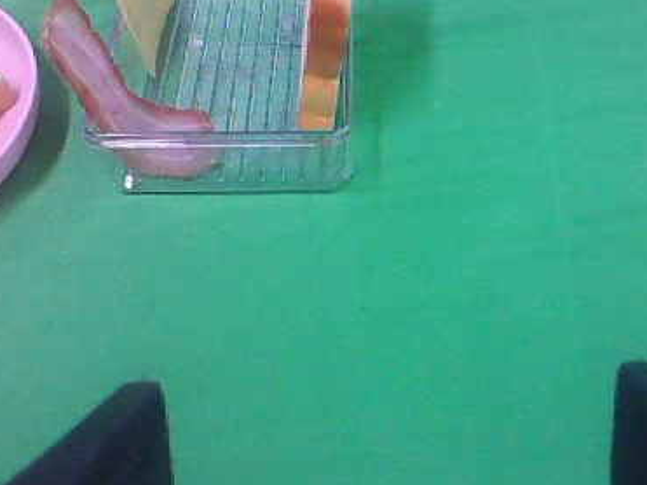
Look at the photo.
Any idea how far the surface at column 604, row 198 is from the surface at column 241, row 293?
A) 194 mm
B) 129 mm
-> A) 194 mm
distance camera the surface at column 382, row 4
A) 893 mm
B) 551 mm
C) 1447 mm
D) 2343 mm
-> B) 551 mm
What's the depth of the surface at column 527, row 60 in this frame?
A) 514 mm
B) 1130 mm
-> A) 514 mm
Tell me the distance from the viewpoint to the surface at column 433, row 204.
A) 968 mm
B) 210 mm
C) 451 mm
-> C) 451 mm
Say the depth of the surface at column 13, row 327.
A) 852 mm
B) 421 mm
-> B) 421 mm
